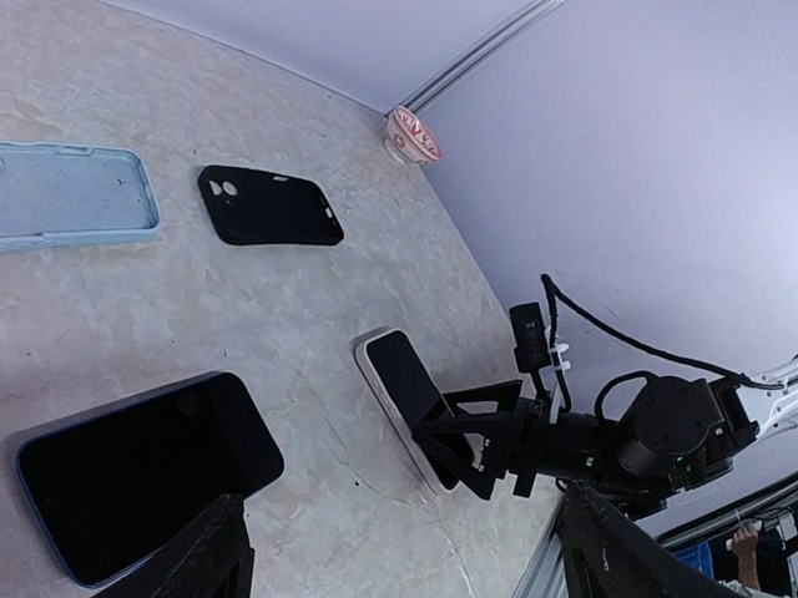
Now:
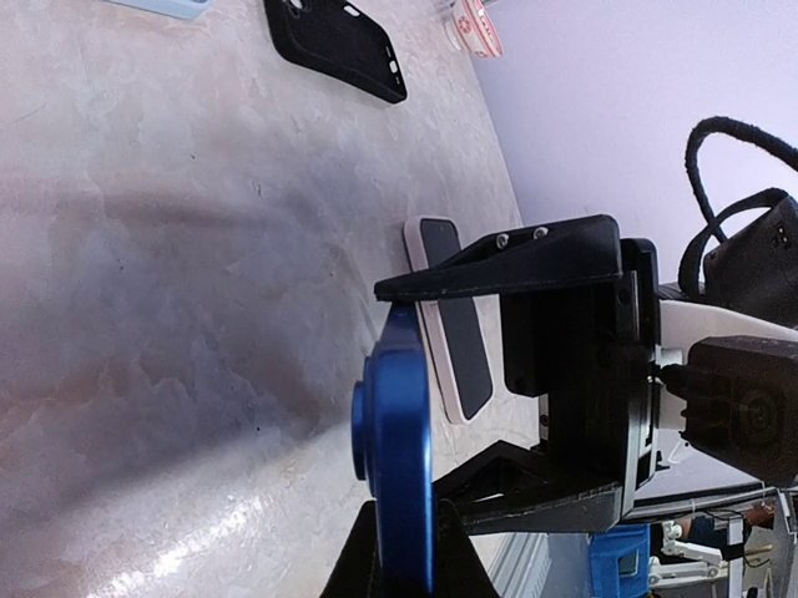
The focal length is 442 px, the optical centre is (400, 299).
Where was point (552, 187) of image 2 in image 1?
[521, 261]
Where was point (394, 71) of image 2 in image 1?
[330, 216]
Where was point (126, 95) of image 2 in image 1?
[119, 309]
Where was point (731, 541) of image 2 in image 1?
[786, 537]
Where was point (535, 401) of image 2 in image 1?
hidden
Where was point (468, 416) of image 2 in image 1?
[448, 487]
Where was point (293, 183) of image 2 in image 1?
[251, 341]
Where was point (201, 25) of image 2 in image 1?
[159, 240]
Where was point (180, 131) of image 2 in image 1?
[160, 325]
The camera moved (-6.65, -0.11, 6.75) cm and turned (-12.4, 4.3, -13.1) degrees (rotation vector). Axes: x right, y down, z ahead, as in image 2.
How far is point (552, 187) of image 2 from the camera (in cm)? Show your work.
Same point in image 1: (521, 261)
Lens distortion: too large to triangulate
Estimated depth: about 70.6 cm
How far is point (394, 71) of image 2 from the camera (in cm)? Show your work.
Same point in image 1: (330, 216)
Lens distortion: too large to triangulate
Estimated depth: about 33.7 cm
